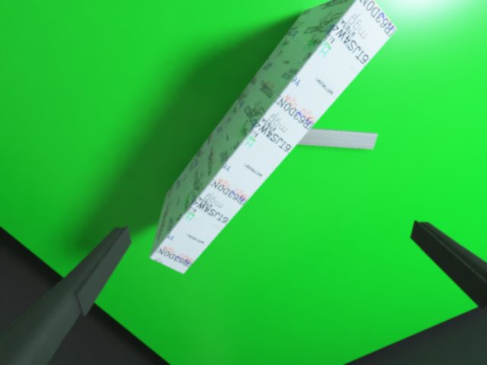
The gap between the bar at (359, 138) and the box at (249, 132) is 0.026 m.
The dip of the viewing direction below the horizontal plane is 63°.
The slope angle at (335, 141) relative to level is 0°.
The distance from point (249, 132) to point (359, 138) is 0.197 m.
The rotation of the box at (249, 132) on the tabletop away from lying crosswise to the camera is 51°.
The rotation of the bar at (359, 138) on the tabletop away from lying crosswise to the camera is 6°.
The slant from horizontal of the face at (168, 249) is 0°.
